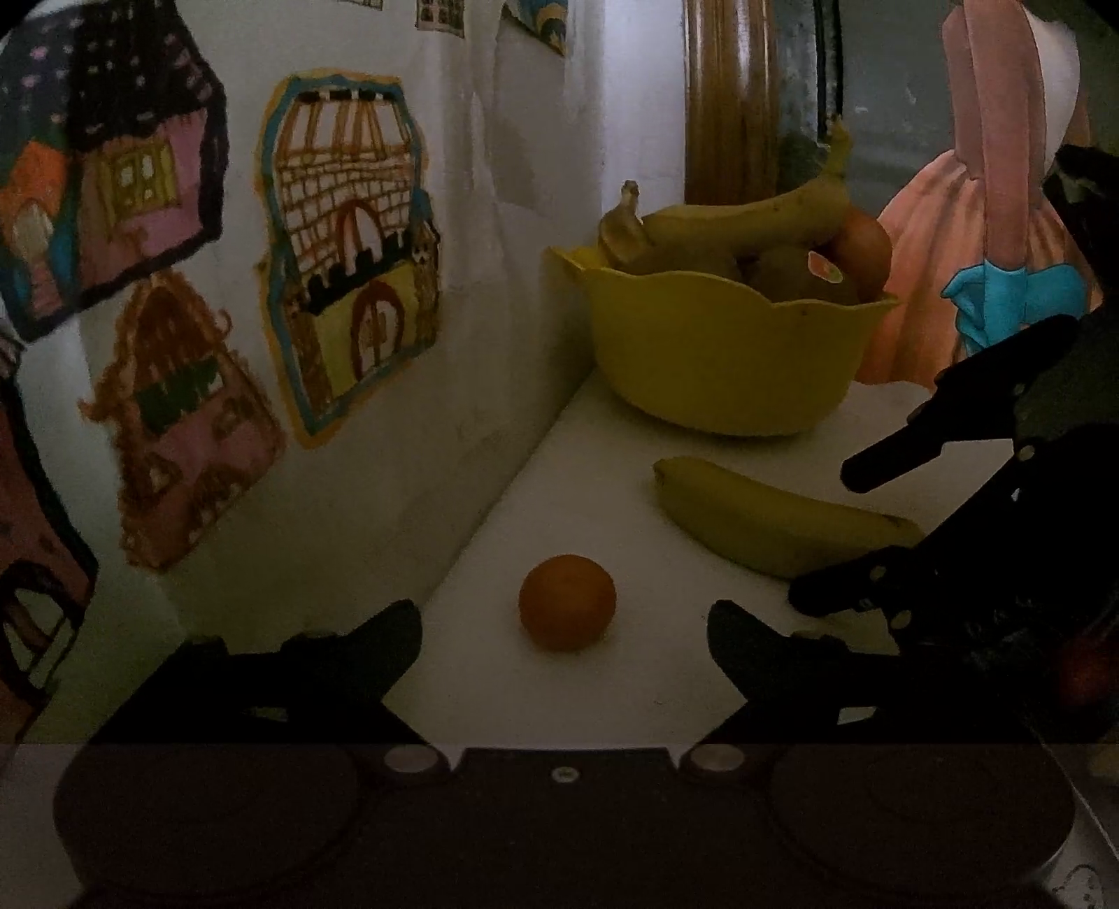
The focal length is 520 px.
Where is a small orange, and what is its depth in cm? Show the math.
Pixel: (566, 603)
Endpoints: (567, 554), (567, 653)
Size in the image = 653 − 554 = 99 px
Actual size ≈ 3.3 cm
Distance = focal length × actual size ÷ size in the image = 520 × 3.3 ÷ 99 = 17.3 cm
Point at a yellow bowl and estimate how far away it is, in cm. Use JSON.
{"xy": [727, 349], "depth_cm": 23.3}
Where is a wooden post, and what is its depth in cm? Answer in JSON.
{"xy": [731, 97], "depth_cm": 30.6}
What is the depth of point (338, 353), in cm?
12.7
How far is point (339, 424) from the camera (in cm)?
13.2
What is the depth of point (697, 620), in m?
0.182
